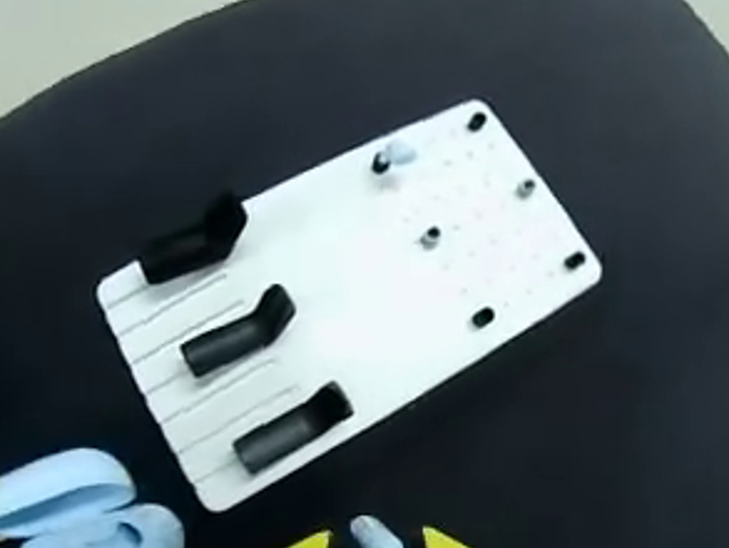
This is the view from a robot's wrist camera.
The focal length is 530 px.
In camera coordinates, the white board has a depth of 32.5 cm.
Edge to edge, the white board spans 16.0 cm.
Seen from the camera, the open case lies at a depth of 11.8 cm.
